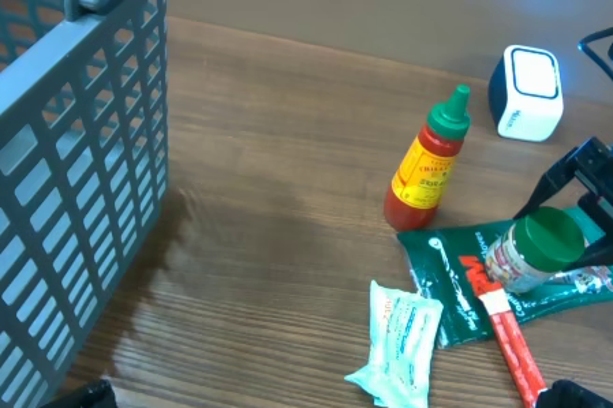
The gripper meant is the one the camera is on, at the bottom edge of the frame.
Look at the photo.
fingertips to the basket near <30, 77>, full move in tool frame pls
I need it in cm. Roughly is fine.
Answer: 13 centimetres left, 5 centimetres up, 13 centimetres forward
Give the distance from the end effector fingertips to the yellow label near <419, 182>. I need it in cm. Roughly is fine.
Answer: 40 centimetres
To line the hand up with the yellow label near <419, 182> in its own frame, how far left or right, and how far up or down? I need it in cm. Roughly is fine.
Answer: 9 centimetres right, 7 centimetres down
